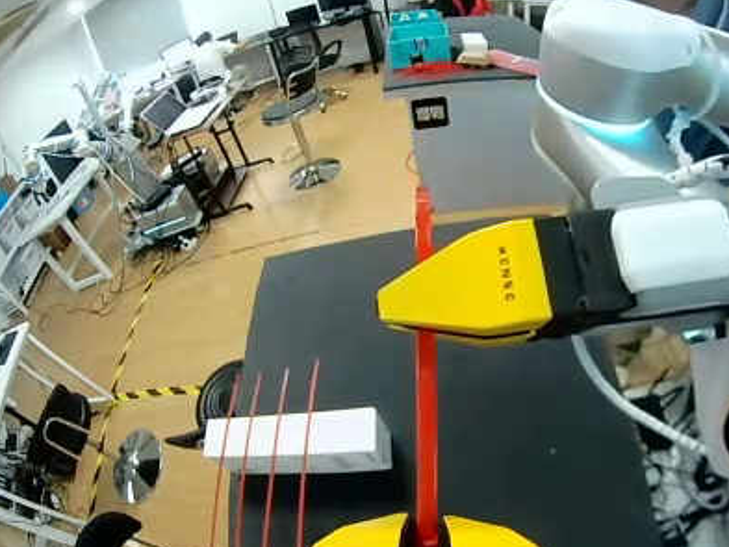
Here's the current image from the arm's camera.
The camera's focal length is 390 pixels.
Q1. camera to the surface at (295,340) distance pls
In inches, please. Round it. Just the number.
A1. 30

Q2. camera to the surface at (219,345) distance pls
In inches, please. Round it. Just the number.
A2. 74

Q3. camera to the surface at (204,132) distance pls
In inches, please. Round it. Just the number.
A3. 156

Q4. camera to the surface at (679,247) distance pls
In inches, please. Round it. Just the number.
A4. 3

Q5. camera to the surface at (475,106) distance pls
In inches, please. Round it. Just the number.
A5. 63

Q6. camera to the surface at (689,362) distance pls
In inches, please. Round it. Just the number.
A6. 46

